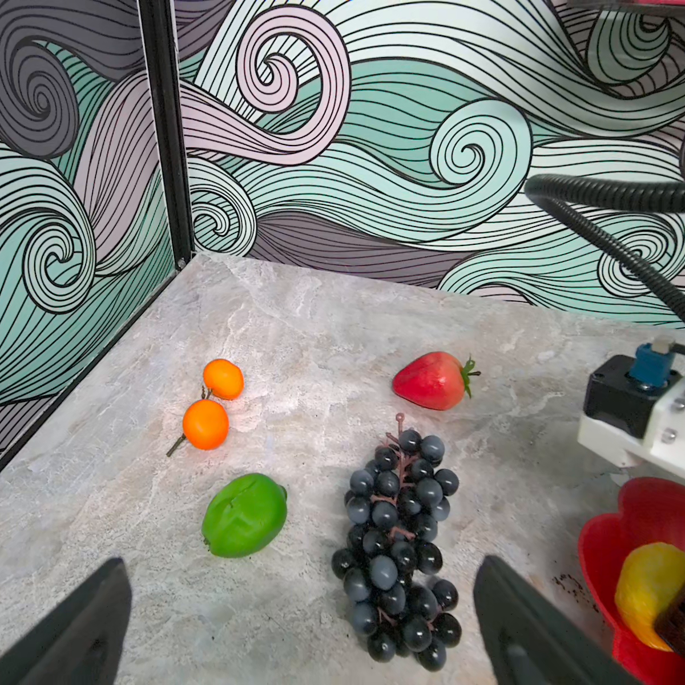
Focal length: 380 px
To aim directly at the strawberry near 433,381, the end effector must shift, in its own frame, down.
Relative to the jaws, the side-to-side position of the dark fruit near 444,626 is 4 inches right.
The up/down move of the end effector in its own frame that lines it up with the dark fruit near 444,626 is 7 inches down.
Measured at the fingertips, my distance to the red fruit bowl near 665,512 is 14 inches.
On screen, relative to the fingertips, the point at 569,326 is higher.
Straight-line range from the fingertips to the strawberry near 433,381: 13 inches.
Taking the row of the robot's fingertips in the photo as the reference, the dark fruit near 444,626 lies below it.
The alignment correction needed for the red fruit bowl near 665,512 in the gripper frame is 11 inches right and 6 inches down.
